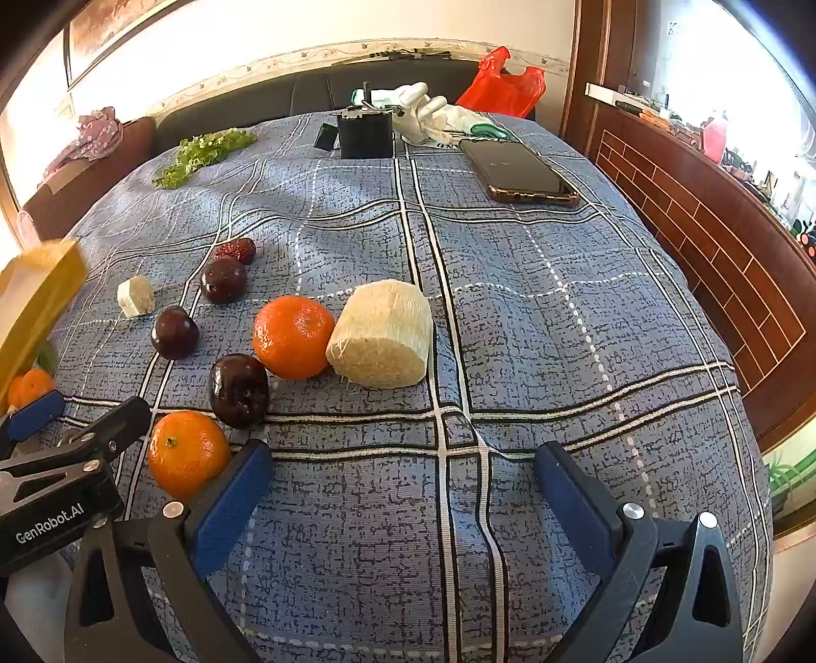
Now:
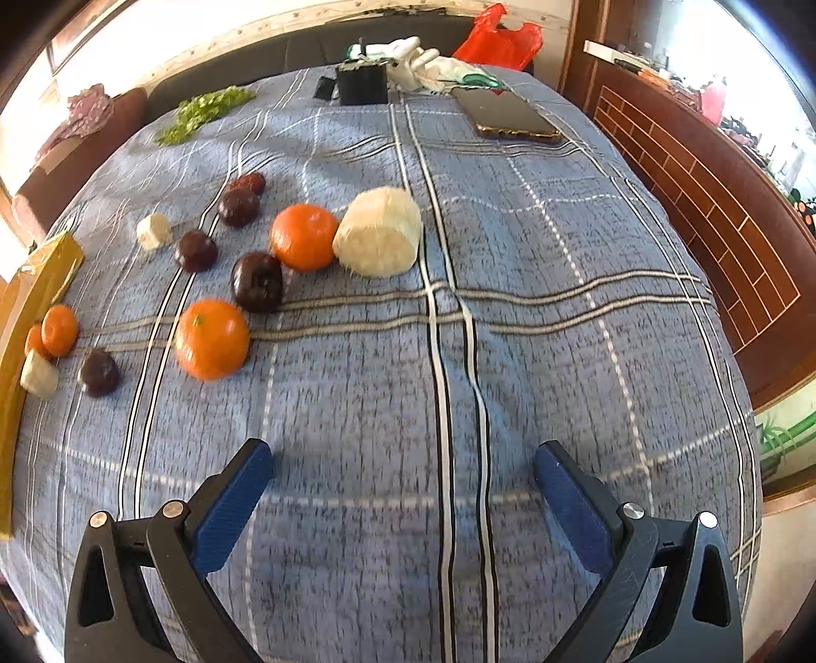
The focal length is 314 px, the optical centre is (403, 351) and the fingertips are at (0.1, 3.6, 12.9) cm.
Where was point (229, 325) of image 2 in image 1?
[206, 450]
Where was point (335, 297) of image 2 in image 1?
[328, 414]
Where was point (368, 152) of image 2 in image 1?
[370, 220]
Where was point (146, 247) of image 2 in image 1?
[126, 313]
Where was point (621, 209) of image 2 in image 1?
[650, 290]
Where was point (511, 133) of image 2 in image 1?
[527, 197]
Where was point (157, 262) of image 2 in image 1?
[138, 332]
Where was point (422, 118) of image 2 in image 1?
[429, 177]
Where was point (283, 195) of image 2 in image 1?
[273, 268]
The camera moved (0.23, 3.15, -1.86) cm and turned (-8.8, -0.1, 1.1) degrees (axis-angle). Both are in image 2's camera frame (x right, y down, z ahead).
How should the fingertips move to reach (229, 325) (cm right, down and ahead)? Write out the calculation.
In image 1: (206, 450)
Lens distortion: too large to triangulate
Estimated depth ~ 11.5 cm
Right of the camera ~ -7.2 cm
Down from the camera ~ -1.1 cm
Offset = (right, down, depth) - fingertips = (-7.2, -1.1, 11.5) - (0.1, 3.6, 12.9) = (-7.3, -4.7, -1.4) cm
Would closing now pinch that exact spot? no
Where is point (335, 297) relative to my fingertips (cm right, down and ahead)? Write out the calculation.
In image 1: (328, 414)
Lens distortion: small
Corrected for the turn = (328, 414) rotated by (8.8, 0.1, -1.1) degrees = (331, 366)
Shift in y = 366 - 297 = 69 px
Pixels from centre = 366 - 351 = 15 px
Depth = (focal length * move down - pixels from centre * move ahead) / shift = (314 * 3.15 - 15 * (-1.86)) / 69 = (989.1 - (-27.9)) / 69 = 1017 / 69 = 14.7 cm
Right of the camera ~ -3.3 cm
Down from the camera ~ -2.7 cm
Offset = (right, down, depth) - fingertips = (-3.3, -2.7, 14.7) - (0.1, 3.6, 12.9) = (-3.4, -6.3, 1.8) cm
Would closing now pinch that exact spot? no
